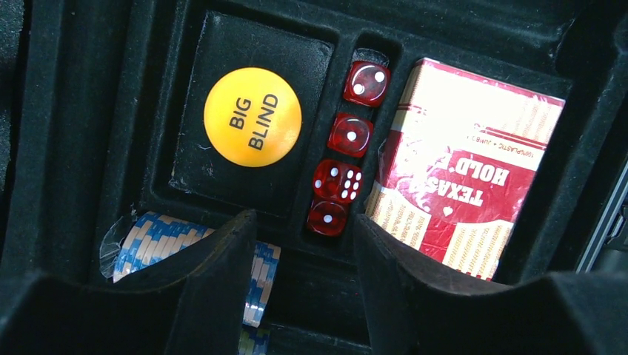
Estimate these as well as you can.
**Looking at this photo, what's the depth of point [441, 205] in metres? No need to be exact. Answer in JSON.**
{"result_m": 0.15}

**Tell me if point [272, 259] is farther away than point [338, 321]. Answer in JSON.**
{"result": false}

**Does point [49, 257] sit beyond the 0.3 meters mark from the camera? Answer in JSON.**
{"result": false}

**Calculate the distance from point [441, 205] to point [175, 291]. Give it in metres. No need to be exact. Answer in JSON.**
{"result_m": 0.12}

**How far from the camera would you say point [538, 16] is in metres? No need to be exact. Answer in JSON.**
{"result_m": 0.15}

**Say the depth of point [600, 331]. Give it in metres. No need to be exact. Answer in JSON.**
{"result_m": 0.03}

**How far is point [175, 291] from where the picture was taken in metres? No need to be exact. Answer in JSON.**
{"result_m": 0.06}

